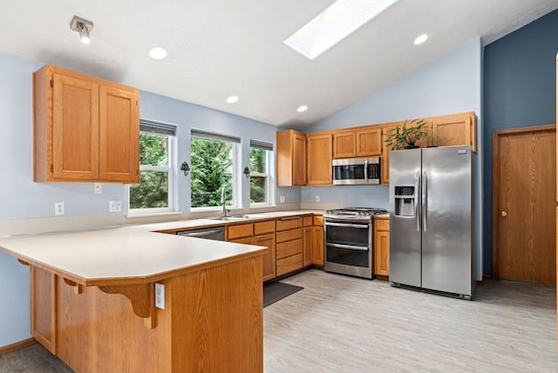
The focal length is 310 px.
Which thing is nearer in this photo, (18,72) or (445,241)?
(18,72)

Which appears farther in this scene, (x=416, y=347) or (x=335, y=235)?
(x=335, y=235)

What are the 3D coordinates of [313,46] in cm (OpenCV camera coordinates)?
(42, -167, 378)

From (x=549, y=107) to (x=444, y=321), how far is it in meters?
3.26

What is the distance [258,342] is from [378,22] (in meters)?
3.34

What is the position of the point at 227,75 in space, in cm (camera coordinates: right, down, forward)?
(-60, -128, 368)

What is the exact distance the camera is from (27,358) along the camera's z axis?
8.08 ft

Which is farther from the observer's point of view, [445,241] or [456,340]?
[445,241]

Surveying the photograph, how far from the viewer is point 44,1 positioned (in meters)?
2.24

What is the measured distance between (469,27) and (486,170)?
195cm

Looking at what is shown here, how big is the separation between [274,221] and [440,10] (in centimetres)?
316

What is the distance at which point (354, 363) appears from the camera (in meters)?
2.27

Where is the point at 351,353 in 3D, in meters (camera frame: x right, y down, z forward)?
(0.56, 1.29, 2.40)

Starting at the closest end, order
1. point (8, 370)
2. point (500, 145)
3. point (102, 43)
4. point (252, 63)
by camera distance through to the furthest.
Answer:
1. point (8, 370)
2. point (102, 43)
3. point (252, 63)
4. point (500, 145)

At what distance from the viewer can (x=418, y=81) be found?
15.4ft

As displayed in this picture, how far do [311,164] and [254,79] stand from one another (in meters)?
2.02

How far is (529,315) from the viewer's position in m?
3.10

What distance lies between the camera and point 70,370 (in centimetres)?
230

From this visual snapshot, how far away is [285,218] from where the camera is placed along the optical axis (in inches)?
177

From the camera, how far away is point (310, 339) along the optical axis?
2.64m

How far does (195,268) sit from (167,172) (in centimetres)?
257

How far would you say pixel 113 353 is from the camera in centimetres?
180

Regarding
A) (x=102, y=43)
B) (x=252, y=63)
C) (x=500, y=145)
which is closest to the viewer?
(x=102, y=43)
